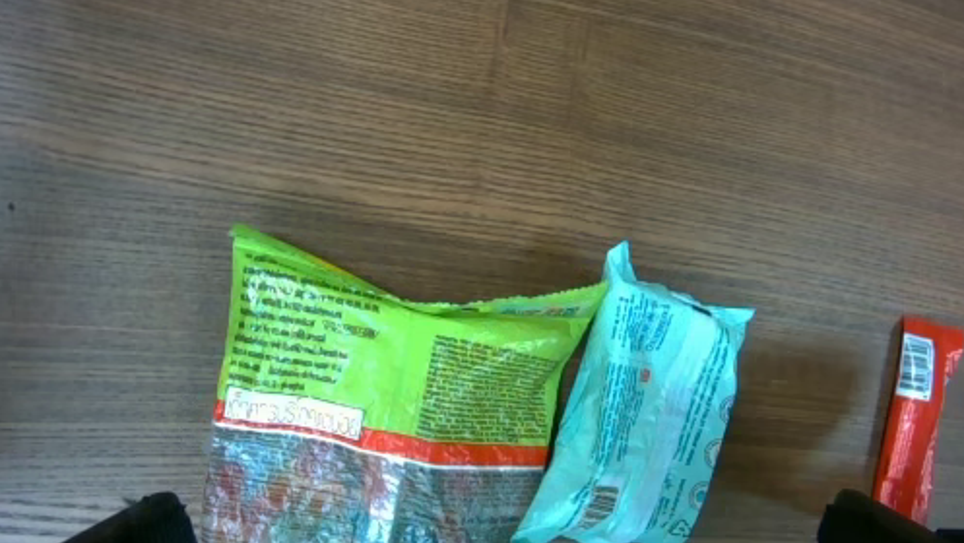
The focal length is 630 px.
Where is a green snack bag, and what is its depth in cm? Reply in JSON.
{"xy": [385, 398], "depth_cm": 22.9}
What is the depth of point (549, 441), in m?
0.263
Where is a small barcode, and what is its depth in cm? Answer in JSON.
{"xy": [916, 381], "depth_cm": 32.9}
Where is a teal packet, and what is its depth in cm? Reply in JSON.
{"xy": [644, 425], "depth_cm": 25.0}
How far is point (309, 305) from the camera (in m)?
0.221
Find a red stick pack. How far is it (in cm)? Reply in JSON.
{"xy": [931, 344], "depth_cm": 33.2}
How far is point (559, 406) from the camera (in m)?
0.268
